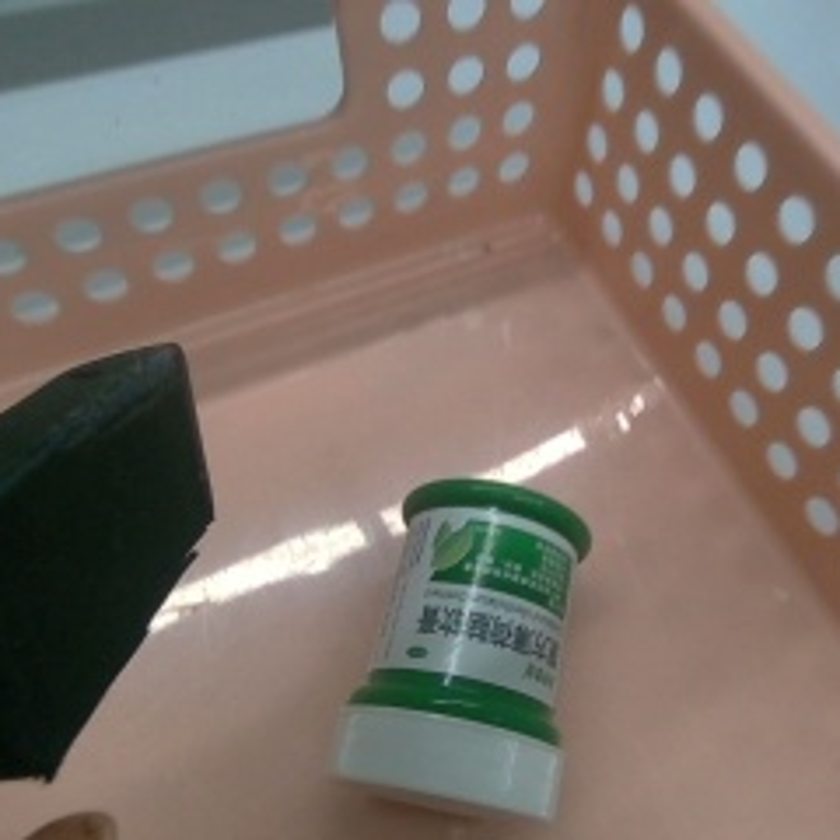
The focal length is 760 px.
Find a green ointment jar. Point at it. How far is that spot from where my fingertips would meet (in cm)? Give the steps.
Where the fingertips would meet: pixel (566, 388), depth ≈ 10.8 cm
Green ointment jar: pixel (446, 743), depth ≈ 11.9 cm
Ahead = object depth − fingertip depth = 11.9 − 10.8 = 1.1 cm
Right of the fingertips ≈ -1.8 cm
Down from the fingertips ≈ 5.5 cm
Distance = √(ahead² + right² + down²) = √(1.1² + (-1.8)² + 5.5²) = 5.9 cm
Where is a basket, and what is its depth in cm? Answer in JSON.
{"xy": [617, 306], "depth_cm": 21.0}
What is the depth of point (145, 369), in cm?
7.3
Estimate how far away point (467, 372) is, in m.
0.20
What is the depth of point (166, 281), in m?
0.18
